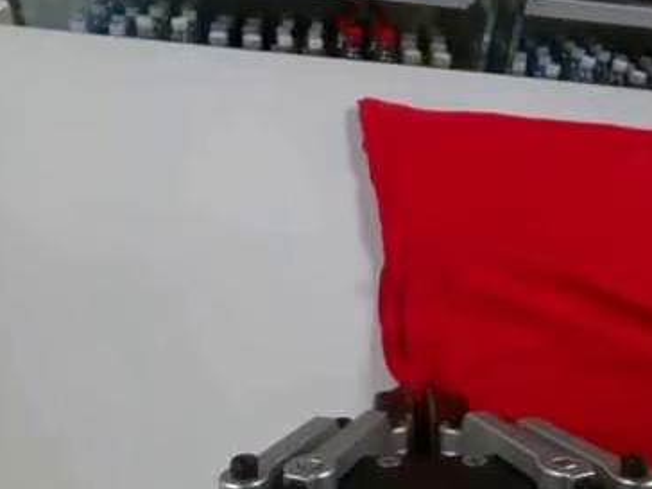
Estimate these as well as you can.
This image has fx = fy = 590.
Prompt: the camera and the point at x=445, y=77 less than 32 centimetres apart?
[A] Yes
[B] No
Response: [B] No

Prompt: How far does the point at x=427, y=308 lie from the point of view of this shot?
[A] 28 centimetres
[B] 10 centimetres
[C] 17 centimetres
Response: [A] 28 centimetres

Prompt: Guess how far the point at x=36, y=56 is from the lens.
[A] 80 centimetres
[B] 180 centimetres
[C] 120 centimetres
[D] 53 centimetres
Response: [D] 53 centimetres

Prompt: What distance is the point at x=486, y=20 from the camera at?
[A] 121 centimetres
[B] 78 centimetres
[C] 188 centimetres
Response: [A] 121 centimetres

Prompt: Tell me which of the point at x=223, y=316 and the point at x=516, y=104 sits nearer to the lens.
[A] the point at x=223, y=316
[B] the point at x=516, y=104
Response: [A] the point at x=223, y=316

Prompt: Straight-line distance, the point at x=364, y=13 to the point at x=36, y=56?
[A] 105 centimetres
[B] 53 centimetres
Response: [A] 105 centimetres

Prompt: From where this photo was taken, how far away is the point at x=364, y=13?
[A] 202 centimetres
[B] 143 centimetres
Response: [B] 143 centimetres

